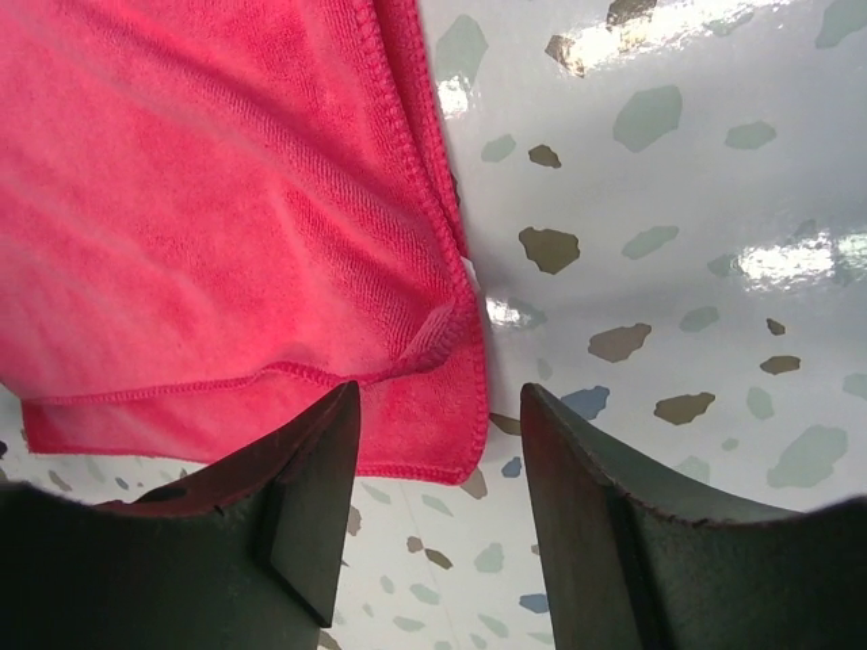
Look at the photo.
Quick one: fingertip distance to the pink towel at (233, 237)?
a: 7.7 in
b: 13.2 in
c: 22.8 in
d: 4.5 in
d
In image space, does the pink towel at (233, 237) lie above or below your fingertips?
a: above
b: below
a
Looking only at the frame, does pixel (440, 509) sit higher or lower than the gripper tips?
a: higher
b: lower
b
